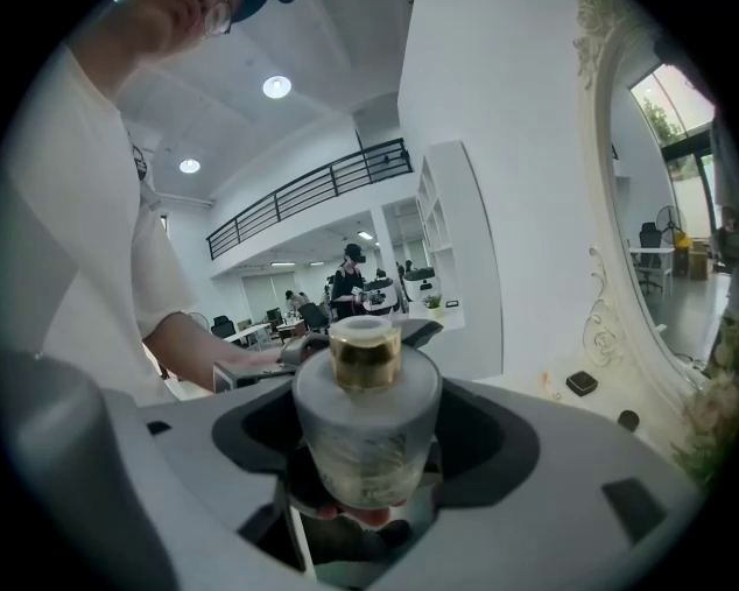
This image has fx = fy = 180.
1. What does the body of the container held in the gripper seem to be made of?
It seems to be made of frosted glass or clear plastic.
2. Who's closer to the camera, point (x=266, y=336) or the bottle at (x=367, y=429)? Tell me briefly.
The bottle at (x=367, y=429).
3. How distant is point (x=226, y=161) from the bottle at (x=367, y=429), in centimetres? Tell me briefly.
approx 616 cm
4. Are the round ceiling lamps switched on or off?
The round ceiling lamps are switched on.
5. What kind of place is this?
An indoor office or workspace with a balcony
6. Depth reading at point (x=396, y=149), in centimetres? Tell me briefly.
Depth: 287 cm.
